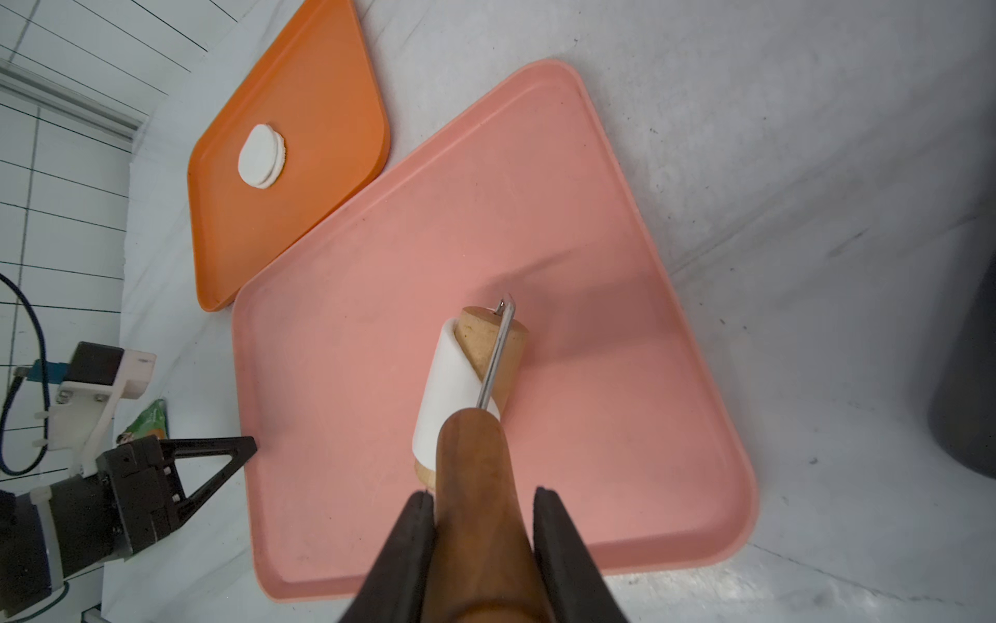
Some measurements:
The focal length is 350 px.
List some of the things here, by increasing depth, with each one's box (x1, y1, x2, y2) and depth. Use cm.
- pink tray: [233, 61, 758, 601], 18.7 cm
- orange tray: [188, 0, 390, 311], 35.0 cm
- white round disc: [238, 124, 281, 187], 36.9 cm

